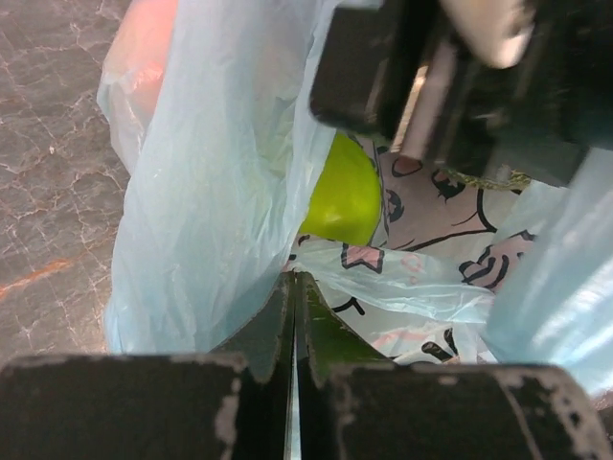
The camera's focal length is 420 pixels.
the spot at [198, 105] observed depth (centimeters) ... 17
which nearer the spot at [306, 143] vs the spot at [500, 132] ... spot at [500, 132]
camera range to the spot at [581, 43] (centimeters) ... 7
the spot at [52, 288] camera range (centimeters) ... 22
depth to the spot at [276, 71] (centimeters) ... 17
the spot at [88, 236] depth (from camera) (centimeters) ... 23
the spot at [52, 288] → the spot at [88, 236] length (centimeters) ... 3
